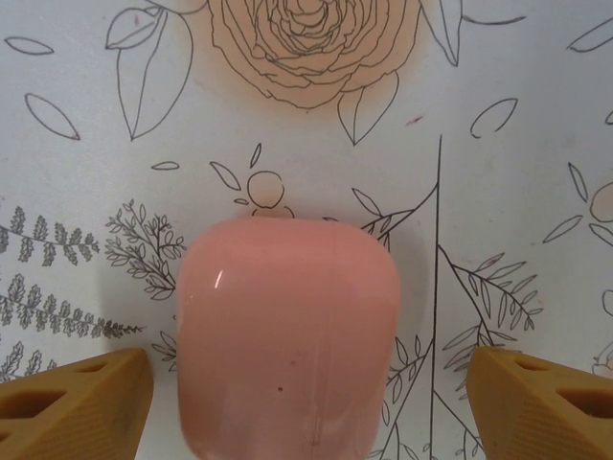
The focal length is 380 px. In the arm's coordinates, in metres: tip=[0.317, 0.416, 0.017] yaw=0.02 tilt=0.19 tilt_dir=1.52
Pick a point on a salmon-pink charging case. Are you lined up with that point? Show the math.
Salmon-pink charging case: at (290, 301)
Spot straight below the gripper: (309, 366)
Offset right in the picture ≈ -0.003 m
Offset up in the picture ≈ 0.027 m
Picture right, in the arm's axes = (cos(yaw), sin(yaw)) = (cos(0.02), sin(0.02)) = (1.000, 0.020)
Picture up, in the arm's axes = (-sin(yaw), cos(yaw)) = (-0.020, 1.000)
Move = offset right × picture right + offset up × picture up = -0.003 × (1.000, 0.020) + 0.027 × (-0.020, 1.000) = (-0.004, 0.027) m
New position = tip + move = (0.317, 0.416) + (-0.004, 0.027) = (0.313, 0.443) m
Length of the move = √((-0.004)² + 0.027²) = 0.027 m
Lined up (within 0.02 m)? 0.027 ≥ 0.02, so no
